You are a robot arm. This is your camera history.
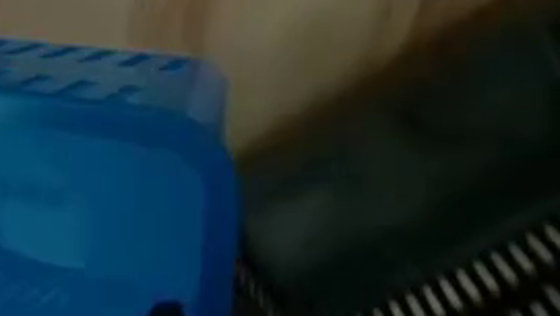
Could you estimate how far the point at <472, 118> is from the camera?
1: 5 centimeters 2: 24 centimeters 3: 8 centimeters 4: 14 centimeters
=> 2
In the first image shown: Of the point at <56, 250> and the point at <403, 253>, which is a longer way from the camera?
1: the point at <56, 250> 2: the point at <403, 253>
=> 2
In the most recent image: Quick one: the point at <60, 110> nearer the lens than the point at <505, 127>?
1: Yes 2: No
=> 1
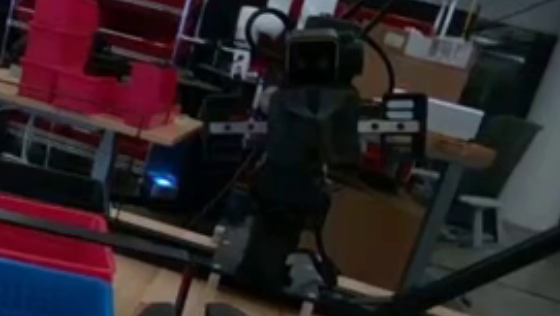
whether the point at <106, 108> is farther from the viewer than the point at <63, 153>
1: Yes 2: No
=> 2
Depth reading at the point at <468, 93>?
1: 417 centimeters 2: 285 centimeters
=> 2
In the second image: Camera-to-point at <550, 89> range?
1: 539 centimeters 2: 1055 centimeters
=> 1
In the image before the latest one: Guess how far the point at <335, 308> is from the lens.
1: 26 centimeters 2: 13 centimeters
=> 1
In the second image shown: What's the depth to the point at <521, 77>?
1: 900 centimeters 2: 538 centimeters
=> 2
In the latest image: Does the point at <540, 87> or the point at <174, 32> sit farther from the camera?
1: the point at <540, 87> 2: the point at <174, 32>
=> 1
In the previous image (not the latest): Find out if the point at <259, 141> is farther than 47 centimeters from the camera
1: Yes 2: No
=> 2
